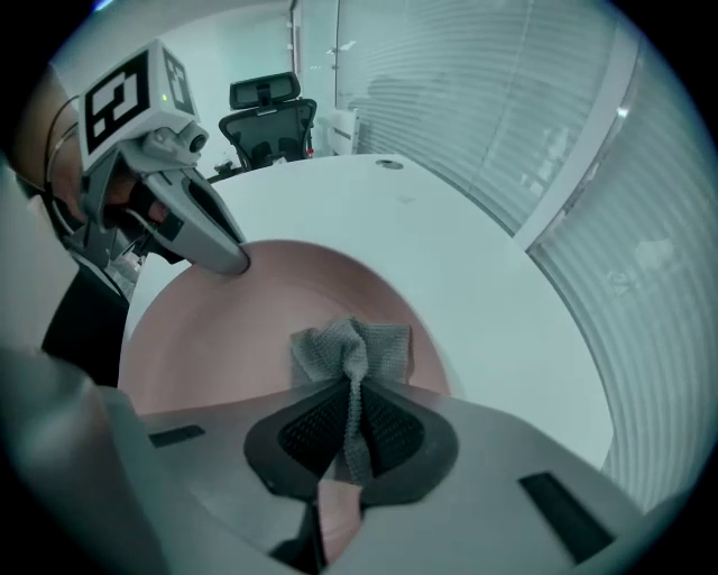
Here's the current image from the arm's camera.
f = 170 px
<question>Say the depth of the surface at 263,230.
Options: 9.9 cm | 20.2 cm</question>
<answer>20.2 cm</answer>
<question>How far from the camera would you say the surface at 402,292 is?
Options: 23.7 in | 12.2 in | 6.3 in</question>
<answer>6.3 in</answer>
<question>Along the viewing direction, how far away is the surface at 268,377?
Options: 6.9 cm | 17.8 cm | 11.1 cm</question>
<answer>11.1 cm</answer>
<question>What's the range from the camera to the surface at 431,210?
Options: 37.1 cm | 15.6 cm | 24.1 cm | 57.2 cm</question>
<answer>24.1 cm</answer>
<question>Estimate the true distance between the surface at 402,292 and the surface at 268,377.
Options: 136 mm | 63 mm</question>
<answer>136 mm</answer>
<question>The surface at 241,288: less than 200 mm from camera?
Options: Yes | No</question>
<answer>Yes</answer>
